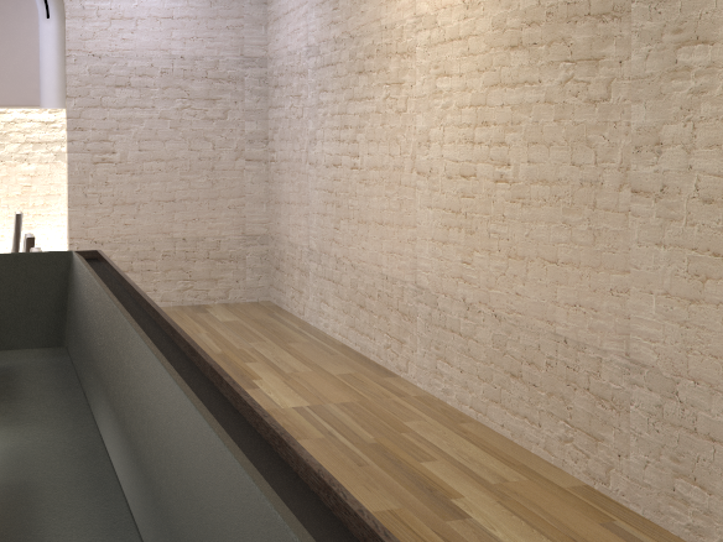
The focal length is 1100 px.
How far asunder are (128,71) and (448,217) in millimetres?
4862

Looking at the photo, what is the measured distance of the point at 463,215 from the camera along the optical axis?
654 cm

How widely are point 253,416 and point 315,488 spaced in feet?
1.82

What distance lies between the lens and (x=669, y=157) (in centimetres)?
454

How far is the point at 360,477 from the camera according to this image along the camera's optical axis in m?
5.48

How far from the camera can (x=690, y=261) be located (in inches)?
175

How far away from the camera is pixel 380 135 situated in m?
7.83

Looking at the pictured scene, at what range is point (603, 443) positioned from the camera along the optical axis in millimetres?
5183

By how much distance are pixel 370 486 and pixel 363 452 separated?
22.4 inches

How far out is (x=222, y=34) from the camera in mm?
10654

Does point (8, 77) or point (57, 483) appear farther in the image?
point (8, 77)

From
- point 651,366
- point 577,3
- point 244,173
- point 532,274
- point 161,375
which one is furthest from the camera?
point 244,173

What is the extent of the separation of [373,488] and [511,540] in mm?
882

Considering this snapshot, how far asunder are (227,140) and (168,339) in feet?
22.9

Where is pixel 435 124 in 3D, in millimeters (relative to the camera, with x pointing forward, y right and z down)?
(6875, 466, -926)

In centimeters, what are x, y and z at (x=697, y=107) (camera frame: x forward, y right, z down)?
(433, 134, -65)

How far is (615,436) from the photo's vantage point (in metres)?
5.07

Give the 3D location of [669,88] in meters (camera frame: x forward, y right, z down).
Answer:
(4.51, 1.28, -0.76)

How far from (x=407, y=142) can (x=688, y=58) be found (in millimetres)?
3137

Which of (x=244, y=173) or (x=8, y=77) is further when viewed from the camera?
(x=244, y=173)

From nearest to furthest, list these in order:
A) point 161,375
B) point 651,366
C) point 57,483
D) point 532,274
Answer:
point 161,375 < point 57,483 < point 651,366 < point 532,274

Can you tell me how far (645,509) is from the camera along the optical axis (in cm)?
488

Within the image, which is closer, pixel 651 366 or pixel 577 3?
pixel 651 366
